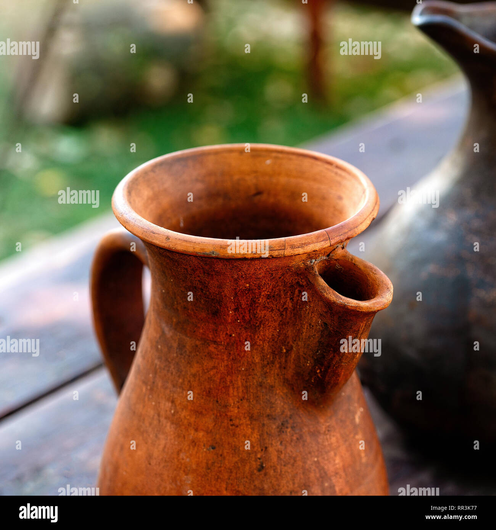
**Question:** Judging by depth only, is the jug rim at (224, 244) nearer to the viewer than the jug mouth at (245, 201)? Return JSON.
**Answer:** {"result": true}

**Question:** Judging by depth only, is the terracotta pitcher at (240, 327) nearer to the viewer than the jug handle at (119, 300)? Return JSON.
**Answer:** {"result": true}

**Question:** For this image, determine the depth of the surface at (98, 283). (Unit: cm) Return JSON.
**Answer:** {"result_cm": 43.8}

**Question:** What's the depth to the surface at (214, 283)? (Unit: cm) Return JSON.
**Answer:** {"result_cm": 35.9}

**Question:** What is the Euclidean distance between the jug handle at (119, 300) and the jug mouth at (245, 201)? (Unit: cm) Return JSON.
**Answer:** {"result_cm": 8.1}

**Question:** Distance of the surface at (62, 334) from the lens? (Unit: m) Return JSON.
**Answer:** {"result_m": 0.550}

